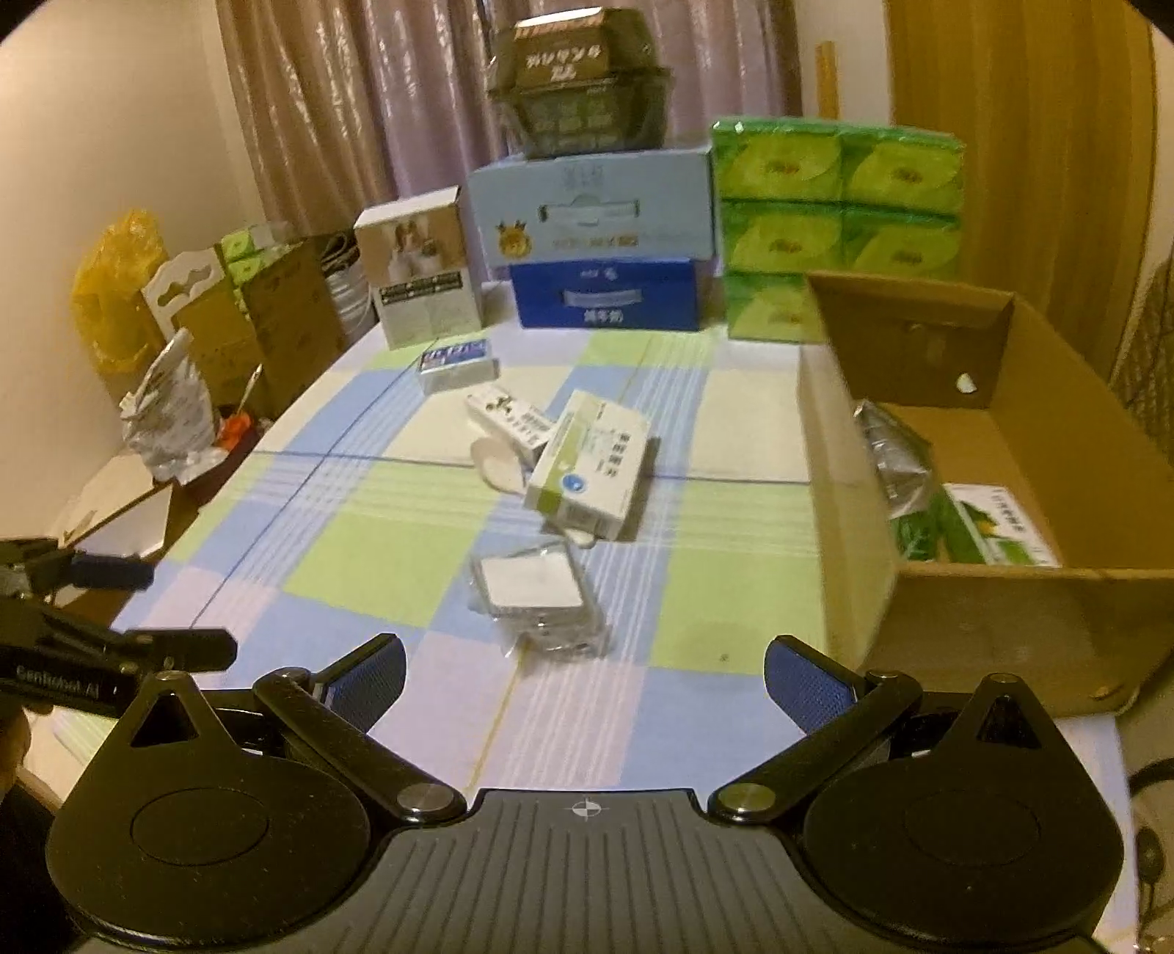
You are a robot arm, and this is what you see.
the small carton located at [585, 478] span across: 7.1cm.
depth at the cardboard box located at [609, 203]: 54.2cm.
the cardboard box located at [609, 203] ↔ the silvery wrapper located at [169, 419] distance: 112.3cm.
foreground pick, the silvery wrapper located at [169, 419] vs the small carton located at [585, 478]: The small carton.
